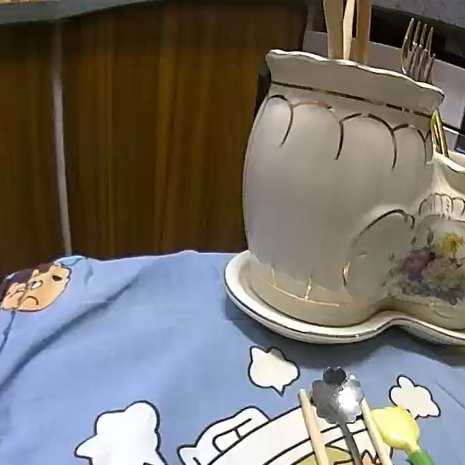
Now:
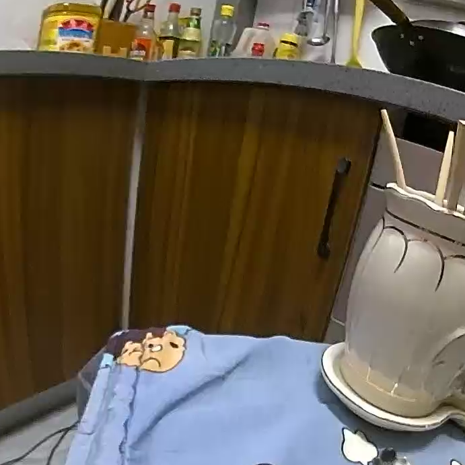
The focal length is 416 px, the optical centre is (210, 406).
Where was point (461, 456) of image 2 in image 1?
[411, 371]
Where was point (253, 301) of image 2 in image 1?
[191, 225]
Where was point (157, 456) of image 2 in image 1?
[18, 408]
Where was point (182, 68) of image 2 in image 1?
[92, 0]
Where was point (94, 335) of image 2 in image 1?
hidden
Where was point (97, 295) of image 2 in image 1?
[35, 244]
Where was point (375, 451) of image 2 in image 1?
[296, 371]
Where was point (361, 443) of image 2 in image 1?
[276, 363]
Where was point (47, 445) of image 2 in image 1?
hidden
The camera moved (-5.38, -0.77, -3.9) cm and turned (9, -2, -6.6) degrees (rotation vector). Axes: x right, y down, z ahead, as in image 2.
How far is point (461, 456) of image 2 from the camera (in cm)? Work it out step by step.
Match in image 1: (411, 371)
Lens distortion: too large to triangulate
Depth ≈ 25.4 cm
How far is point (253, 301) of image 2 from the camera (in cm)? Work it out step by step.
Match in image 1: (191, 225)
Lens distortion: too large to triangulate
Depth ≈ 68.2 cm
